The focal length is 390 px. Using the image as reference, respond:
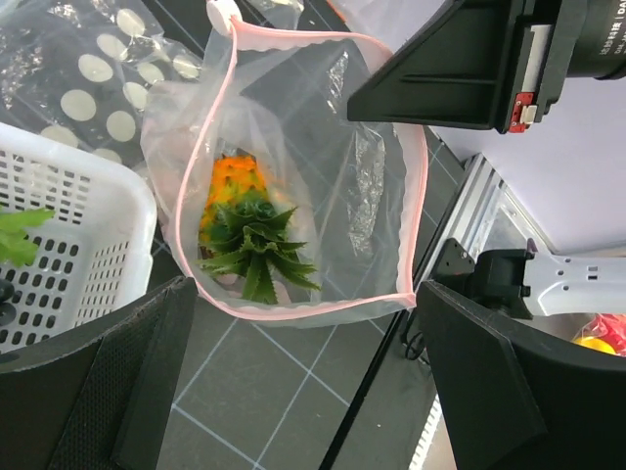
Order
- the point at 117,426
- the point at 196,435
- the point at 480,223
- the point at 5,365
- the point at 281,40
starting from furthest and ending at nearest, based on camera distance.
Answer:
the point at 480,223 → the point at 196,435 → the point at 281,40 → the point at 117,426 → the point at 5,365

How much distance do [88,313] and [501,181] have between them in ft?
2.367

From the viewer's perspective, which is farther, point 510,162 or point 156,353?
point 510,162

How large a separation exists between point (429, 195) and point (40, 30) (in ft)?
1.757

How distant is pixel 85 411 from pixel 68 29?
1.379 ft

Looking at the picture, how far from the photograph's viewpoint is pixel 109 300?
0.279 m

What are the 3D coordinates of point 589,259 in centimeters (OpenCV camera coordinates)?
(30.4, 2.5, 41.9)

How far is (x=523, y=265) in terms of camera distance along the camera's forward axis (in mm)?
457

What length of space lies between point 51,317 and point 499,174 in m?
0.745

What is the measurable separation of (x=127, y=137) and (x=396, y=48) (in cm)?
47.5

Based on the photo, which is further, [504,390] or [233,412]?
[233,412]

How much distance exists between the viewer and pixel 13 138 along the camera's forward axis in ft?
0.825

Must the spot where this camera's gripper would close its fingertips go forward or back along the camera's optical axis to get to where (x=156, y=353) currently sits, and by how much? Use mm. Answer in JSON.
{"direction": "back", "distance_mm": 38}

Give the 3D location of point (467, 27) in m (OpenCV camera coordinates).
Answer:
(0.077, -0.104, 0.190)

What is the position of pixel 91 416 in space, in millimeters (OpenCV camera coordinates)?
(-46, 37, 79)

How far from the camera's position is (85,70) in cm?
36.8

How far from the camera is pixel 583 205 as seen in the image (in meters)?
0.703

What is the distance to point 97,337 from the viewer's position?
0.085 meters

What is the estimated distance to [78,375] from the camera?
0.074 meters

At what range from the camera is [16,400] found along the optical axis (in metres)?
0.059

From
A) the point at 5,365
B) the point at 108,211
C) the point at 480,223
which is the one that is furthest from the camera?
the point at 480,223

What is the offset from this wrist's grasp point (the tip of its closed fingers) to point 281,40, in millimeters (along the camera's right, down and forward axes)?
(-14, -122, 52)

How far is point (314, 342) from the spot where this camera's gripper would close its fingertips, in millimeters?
326

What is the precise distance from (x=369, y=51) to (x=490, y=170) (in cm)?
60.1

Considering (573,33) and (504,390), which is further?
(573,33)

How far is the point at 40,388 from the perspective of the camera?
0.209 feet

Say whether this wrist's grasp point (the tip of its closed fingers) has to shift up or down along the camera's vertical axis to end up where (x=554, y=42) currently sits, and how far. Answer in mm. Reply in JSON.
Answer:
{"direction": "up", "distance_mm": 104}
